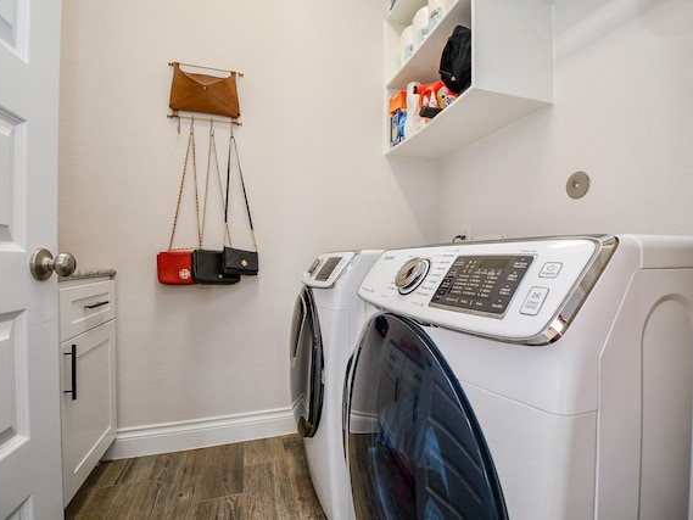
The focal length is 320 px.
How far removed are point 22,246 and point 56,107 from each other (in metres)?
0.36

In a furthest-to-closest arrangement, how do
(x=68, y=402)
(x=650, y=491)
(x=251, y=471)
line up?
(x=251, y=471) → (x=68, y=402) → (x=650, y=491)

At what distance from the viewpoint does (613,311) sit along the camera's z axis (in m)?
0.38

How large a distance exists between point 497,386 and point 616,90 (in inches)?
42.6

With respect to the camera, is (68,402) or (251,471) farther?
(251,471)

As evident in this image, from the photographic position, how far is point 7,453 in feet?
2.05

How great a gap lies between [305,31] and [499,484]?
81.2 inches

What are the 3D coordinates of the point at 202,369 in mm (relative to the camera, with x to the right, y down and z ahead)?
(-715, 547, 1623)

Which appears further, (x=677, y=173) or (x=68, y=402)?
(x=68, y=402)

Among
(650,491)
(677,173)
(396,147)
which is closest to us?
(650,491)

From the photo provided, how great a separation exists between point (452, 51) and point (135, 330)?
183 centimetres

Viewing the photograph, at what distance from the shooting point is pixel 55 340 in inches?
30.9

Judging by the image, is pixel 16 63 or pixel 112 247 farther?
pixel 112 247

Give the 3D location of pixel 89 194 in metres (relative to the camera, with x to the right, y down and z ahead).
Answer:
(-1.17, -0.30, 1.49)

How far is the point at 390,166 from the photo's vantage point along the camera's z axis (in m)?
1.89

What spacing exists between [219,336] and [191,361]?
0.17m

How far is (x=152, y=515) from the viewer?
1160mm

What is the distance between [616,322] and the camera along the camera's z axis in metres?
0.38

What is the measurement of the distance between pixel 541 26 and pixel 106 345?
84.9 inches

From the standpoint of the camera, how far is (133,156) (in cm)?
153

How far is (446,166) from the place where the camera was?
6.22 ft

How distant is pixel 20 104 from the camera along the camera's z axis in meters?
0.68

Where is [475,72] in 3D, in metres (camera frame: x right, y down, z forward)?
(0.45, -0.65, 1.10)
